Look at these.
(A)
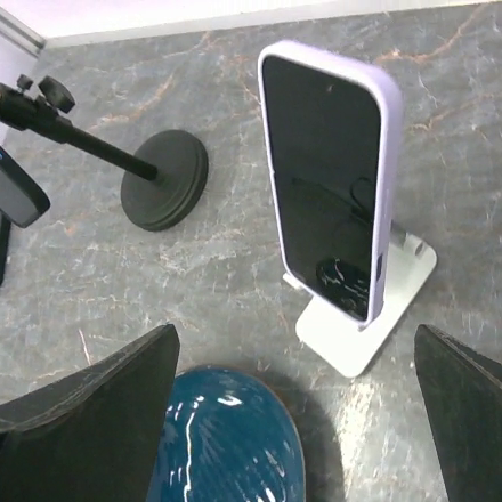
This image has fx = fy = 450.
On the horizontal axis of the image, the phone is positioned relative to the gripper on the right.
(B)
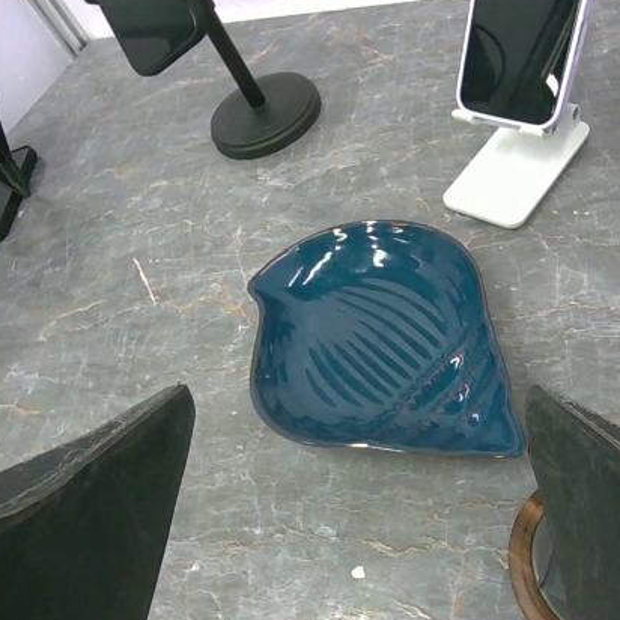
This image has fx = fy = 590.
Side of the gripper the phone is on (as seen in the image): right
